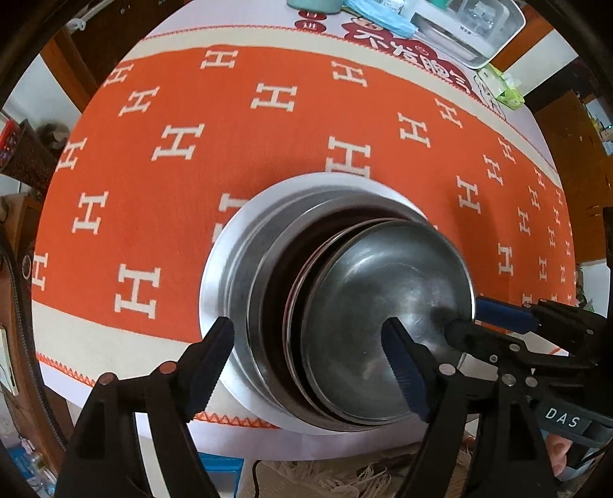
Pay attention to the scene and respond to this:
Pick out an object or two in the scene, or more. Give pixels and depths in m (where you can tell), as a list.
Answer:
- wide silver plate (218, 268): 0.166 m
- blue cloth (383, 15)
- orange H-patterned cloth (191, 153): 0.190 m
- white plastic tray (471, 27)
- green packet (502, 88)
- shiny steel bowl (390, 299): 0.118 m

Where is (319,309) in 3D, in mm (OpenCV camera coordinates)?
(6, 22, 104)

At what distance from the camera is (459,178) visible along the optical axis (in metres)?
0.248

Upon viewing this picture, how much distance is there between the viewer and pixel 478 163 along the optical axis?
264 millimetres

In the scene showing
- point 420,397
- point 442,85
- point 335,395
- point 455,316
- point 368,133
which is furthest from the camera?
point 442,85

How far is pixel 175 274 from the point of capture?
0.574ft

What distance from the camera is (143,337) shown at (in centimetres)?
16.1

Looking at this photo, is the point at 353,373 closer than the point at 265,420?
Yes

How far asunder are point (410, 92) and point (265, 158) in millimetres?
252

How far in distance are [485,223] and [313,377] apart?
0.302 m

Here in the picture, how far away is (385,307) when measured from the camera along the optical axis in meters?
0.117

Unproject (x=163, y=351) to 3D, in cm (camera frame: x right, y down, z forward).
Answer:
(-12.0, 7.8, 16.4)

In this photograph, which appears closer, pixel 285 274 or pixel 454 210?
pixel 285 274

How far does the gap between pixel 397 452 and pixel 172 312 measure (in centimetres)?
27.7

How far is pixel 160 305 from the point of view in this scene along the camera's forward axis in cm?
16.9

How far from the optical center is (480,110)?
11.87 inches

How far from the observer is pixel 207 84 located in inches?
7.98

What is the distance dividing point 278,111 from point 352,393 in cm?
25.4
